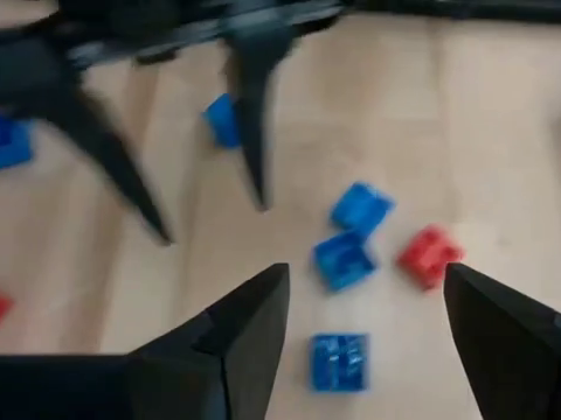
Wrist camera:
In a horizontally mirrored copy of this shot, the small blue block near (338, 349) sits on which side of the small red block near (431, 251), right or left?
right
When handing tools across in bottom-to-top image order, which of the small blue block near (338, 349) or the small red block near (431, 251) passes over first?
the small blue block
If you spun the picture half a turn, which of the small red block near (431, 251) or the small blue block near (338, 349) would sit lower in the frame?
the small red block
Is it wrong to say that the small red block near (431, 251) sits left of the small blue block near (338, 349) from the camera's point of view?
yes
